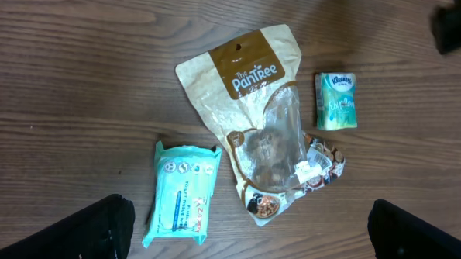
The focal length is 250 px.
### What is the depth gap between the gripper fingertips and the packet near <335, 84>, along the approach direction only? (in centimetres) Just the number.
24.0

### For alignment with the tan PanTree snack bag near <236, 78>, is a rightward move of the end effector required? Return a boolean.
False

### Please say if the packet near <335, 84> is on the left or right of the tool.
right

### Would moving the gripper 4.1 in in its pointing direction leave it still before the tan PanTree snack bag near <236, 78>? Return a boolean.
True

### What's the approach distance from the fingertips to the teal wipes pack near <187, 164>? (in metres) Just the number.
0.170

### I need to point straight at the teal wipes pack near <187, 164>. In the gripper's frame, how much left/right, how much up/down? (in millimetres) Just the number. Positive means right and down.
[-72, 102]

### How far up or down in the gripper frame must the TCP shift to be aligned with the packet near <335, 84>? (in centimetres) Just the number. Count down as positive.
2.8

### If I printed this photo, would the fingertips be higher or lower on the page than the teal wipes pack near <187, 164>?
Lower

